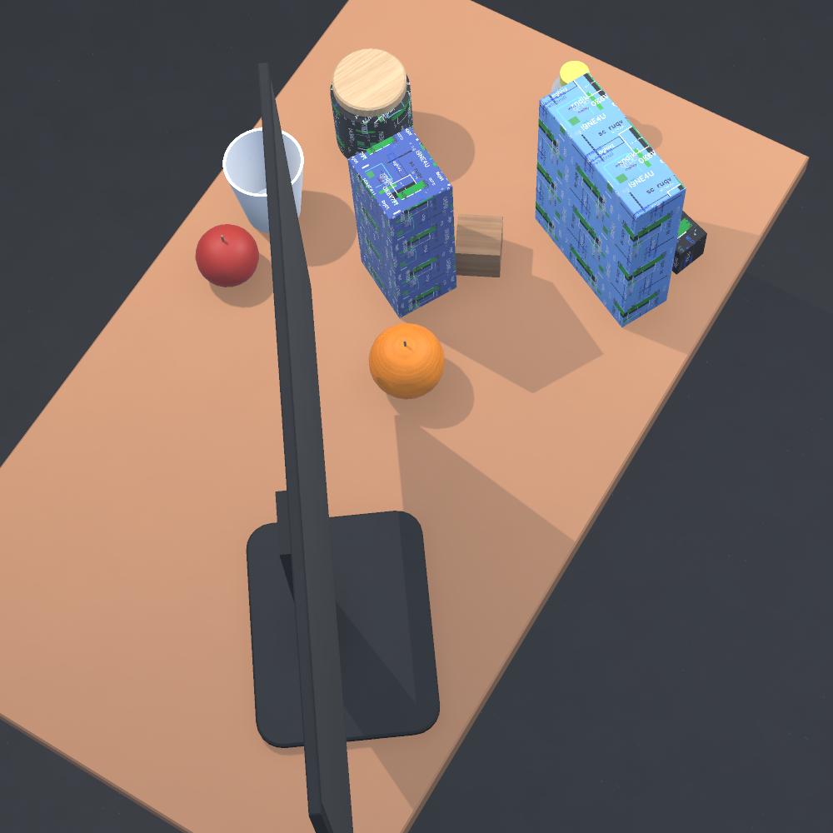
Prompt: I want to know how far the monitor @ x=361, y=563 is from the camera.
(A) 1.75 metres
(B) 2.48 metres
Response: A

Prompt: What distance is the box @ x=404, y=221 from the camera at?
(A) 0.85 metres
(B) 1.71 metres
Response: B

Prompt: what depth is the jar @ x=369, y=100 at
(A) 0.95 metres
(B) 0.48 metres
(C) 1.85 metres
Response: C

